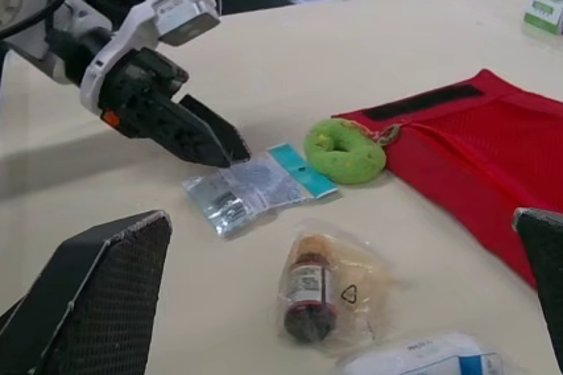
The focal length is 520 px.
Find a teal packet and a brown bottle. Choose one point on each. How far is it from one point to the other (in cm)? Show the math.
Teal packet: at (274, 180), depth ~ 37.7 cm
Brown bottle: at (309, 285), depth ~ 26.8 cm
Difference in the image plane ~ 6.2 cm
Depth difference = 37.7 - 26.8 = 10.9 cm
Straight-line distance = sqrt(difference in the image plane**2 + depth difference**2) = sqrt(6.2**2 + 10.9**2) = 12.5 cm
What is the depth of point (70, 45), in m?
0.352
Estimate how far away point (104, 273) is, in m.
0.071
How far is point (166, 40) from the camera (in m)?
0.347
